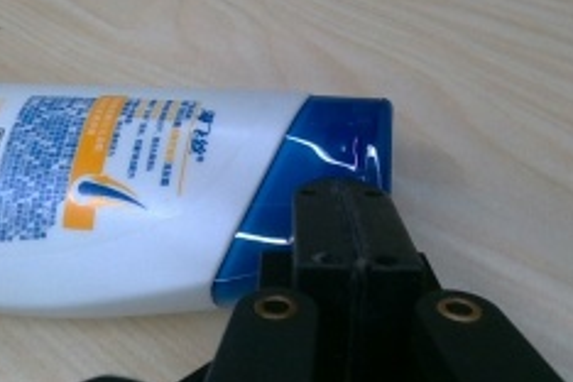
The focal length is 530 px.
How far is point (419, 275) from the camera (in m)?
0.07
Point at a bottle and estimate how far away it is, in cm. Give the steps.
Position in the image: (20, 197)
Edges: (73, 311), (79, 88)
Size in pixels = sqrt((79 - 73)^2 + (311 - 88)^2) = 223 px
Actual size ≈ 5.4 cm
Distance from the camera = focal length * actual size / size in pixels = 530 * 5.4 / 223 = 12.8 cm
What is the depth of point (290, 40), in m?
0.18
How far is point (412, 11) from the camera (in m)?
0.18
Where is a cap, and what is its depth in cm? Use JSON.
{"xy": [324, 135], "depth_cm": 10.3}
